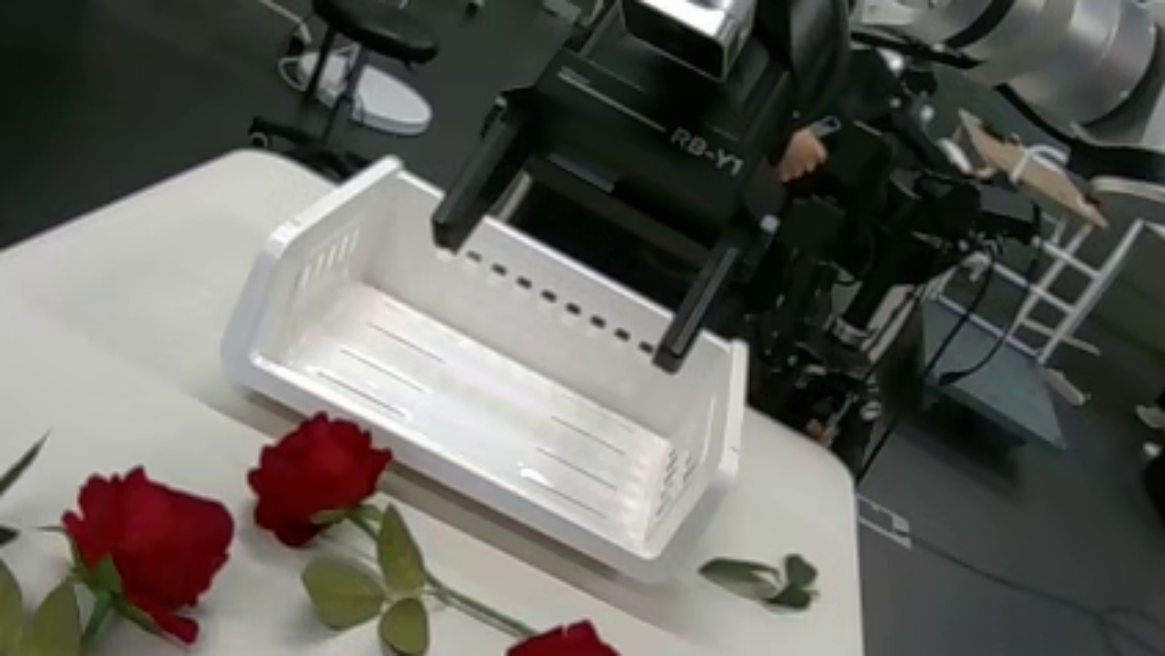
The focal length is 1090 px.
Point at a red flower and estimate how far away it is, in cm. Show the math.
Position in the image: (163, 549)
Edge pixels: (66, 512), (212, 577)
Size in pixels = sqrt((212 - 66)^2 + (577 - 512)^2) = 160 px
Physical size: about 7.8 cm
Depth = focal length * physical size / size in pixels = 1090 * 7.8 / 160 = 53.1 cm
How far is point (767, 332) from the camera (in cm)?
119.1
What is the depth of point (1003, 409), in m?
3.696
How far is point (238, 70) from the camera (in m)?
3.250
